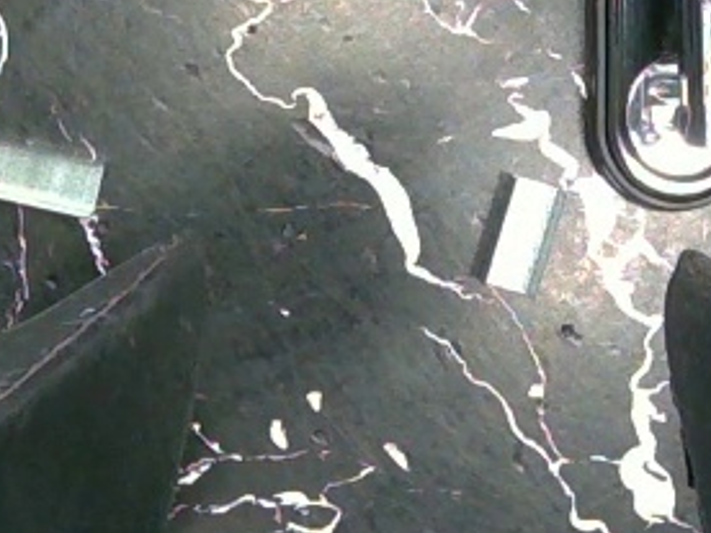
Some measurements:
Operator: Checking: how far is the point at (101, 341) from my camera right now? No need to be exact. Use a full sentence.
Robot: Relative to the camera, the point at (101, 341) sits at a depth of 0.11 meters.
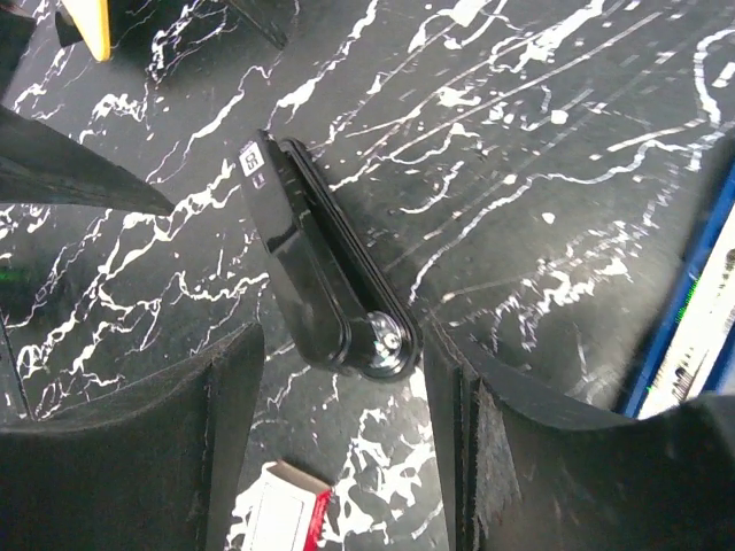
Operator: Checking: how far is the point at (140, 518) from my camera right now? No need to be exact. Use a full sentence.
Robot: Relative to the camera, the point at (140, 518) sits at a depth of 0.06 meters.
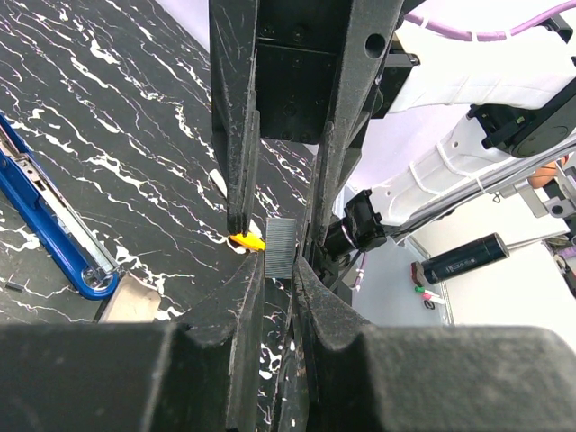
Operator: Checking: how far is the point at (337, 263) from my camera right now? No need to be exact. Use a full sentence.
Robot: Relative to the camera, the point at (337, 263) sits at a depth of 0.66 meters.
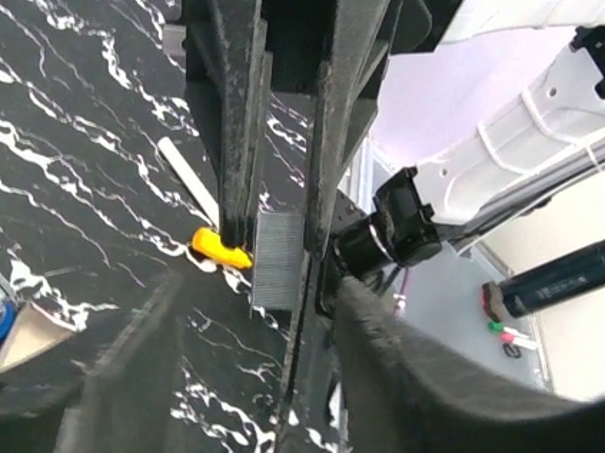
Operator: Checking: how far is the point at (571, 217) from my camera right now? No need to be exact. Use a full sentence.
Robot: Relative to the camera, the point at (571, 217) sits at a depth of 1.13 meters.
